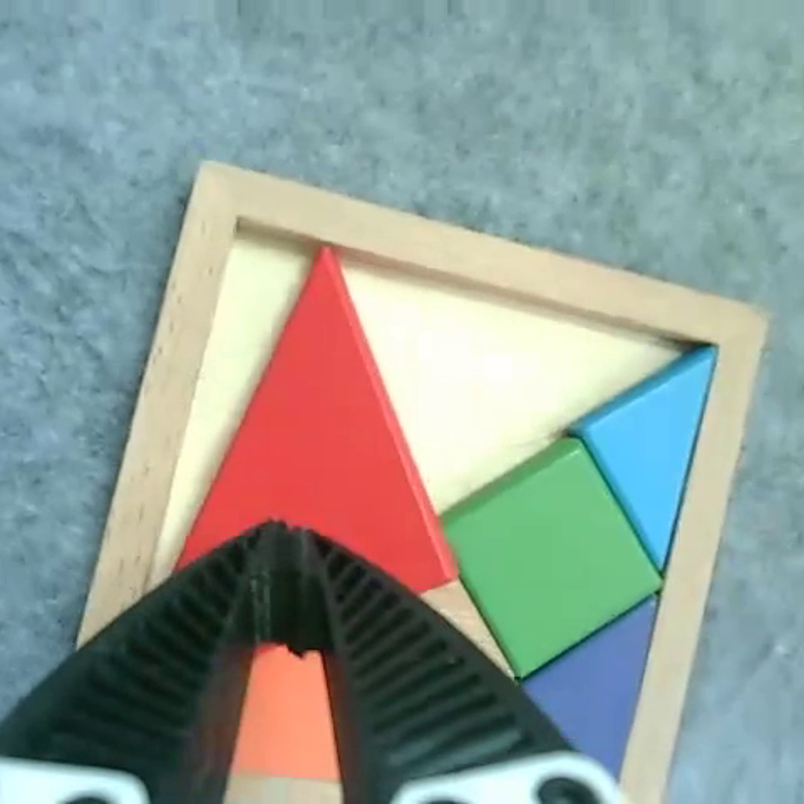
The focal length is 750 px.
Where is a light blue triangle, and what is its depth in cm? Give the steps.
Pixel: (639, 436)
Opposite edges: (572, 430), (688, 459)
Apparent span = √((688 - 572)² + (459 - 430)²) = 120 px
True span ≈ 2.6 cm
Depth = focal length · true span / apparent span = 750 · 2.6 / 120 = 16.2 cm
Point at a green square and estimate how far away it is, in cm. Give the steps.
Pixel: (551, 560)
Opposite edges: (501, 477), (592, 630)
Apparent span = √((592 - 501)² + (630 - 477)²) = 178 px
True span ≈ 3.6 cm
Depth = focal length · true span / apparent span = 750 · 3.6 / 178 = 15.2 cm
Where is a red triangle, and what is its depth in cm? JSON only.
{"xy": [317, 459], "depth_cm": 15.1}
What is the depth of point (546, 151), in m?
0.17
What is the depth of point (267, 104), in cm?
16.4
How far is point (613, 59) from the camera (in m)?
0.17
